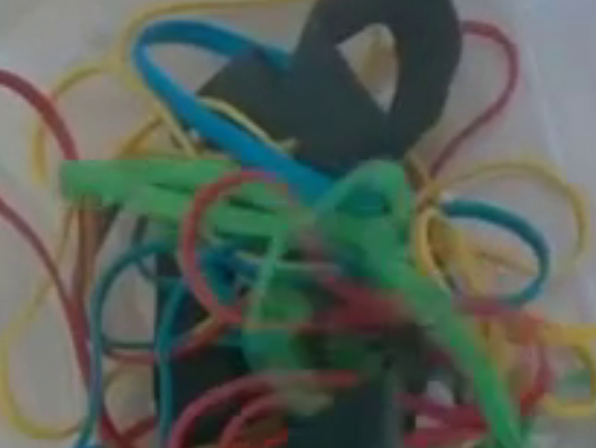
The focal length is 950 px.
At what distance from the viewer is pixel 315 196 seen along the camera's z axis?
0.18m

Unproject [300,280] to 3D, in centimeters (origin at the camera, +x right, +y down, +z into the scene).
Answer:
(0.1, 1.1, 18.4)

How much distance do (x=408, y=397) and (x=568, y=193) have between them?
71 millimetres

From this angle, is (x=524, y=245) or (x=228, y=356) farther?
(x=524, y=245)

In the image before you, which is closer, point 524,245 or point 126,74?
point 524,245

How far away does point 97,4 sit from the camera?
0.25m

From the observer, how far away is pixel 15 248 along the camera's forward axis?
9.02 inches

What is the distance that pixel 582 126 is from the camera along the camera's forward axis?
8.75 inches

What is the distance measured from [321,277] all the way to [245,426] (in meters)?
0.03

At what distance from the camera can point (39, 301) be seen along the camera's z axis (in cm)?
22.4

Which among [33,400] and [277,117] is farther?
[33,400]

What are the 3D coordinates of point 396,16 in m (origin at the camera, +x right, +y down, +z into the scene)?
(0.021, -0.044, 0.201)

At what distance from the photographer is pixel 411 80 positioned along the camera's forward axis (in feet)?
0.63

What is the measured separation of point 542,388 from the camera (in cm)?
18.3

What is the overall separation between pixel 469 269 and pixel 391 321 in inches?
0.82

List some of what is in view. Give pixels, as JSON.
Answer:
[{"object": "green band", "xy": [341, 242]}]

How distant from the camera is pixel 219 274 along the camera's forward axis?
0.19 meters

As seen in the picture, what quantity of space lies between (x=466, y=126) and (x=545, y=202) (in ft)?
0.09
